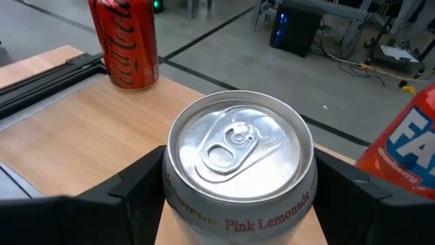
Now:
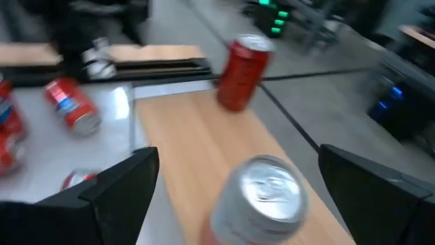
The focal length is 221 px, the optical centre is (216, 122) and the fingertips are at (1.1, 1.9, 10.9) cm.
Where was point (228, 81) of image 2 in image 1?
[112, 49]
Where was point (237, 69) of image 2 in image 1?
[113, 26]
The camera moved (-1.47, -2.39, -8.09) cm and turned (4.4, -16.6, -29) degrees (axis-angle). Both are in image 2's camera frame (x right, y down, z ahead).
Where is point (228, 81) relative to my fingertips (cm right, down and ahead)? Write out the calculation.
Same point in image 1: (112, 49)
Lens distortion: small
Corrected for the turn = (112, 49) rotated by (-4.4, 16.6, 29) degrees = (221, 48)
Shift in y = 48 − 81 = -33 px
Pixels from centre = 48 − 122 = -74 px
Depth = (focal length × move down − pixels from centre × move ahead) / shift = (221 × (-2.39) − (-74) × (-8.09)) / (-33) = (-528.19 − 598.66) / (-33) = -1126.85 / (-33) = 34.1 cm
Right of the camera = (x − centre x) × depth / focal length = (228 − 216) × 34.1 / 221 = 1.9 cm
Down from the camera = (y − centre y) × depth / focal length = (81 − 122) × 34.1 / 221 = -6.3 cm
Offset = (right, down, depth) − fingertips = (1.9, -6.3, 34.1) − (1.1, 1.9, 10.9) = (0.8, -8.2, 23.2) cm
Between the fingers? no
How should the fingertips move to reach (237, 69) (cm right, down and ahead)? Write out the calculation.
Same point in image 1: (113, 26)
Lens distortion: small
Corrected for the turn = (113, 26) rotated by (-4.4, 16.6, 29) degrees = (232, 30)
Shift in y = 30 − 69 = -39 px
Pixels from centre = 30 − 122 = -92 px
Depth = (focal length × move down − pixels from centre × move ahead) / shift = (221 × (-2.39) − (-92) × (-8.09)) / (-39) = (-528.19 − 744.28) / (-39) = -1272.47 / (-39) = 32.6 cm
Right of the camera = (x − centre x) × depth / focal length = (237 − 216) × 32.6 / 221 = 3.1 cm
Down from the camera = (y − centre y) × depth / focal length = (69 − 122) × 32.6 / 221 = -7.8 cm
Offset = (right, down, depth) − fingertips = (3.1, -7.8, 32.6) − (1.1, 1.9, 10.9) = (2.0, -9.7, 21.7) cm
Between the fingers? no
